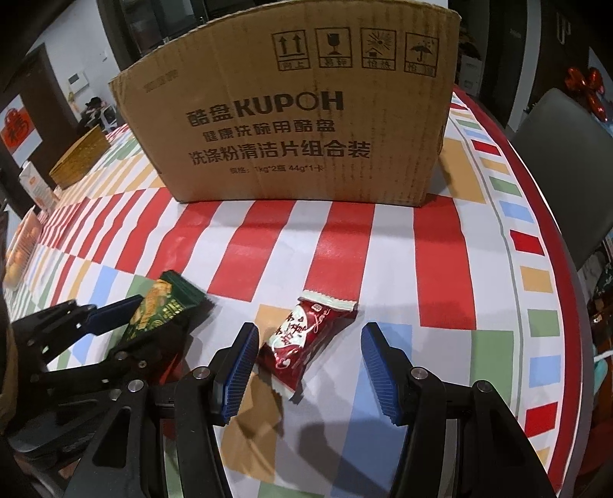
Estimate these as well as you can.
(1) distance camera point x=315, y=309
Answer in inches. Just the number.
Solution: 5
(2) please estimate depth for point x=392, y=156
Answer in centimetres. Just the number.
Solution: 13
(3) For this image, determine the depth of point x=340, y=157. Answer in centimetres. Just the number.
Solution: 14
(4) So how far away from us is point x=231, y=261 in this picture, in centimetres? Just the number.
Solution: 17
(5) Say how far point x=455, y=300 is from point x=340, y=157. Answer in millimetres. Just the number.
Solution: 118
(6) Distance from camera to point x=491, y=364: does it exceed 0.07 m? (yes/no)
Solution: Yes
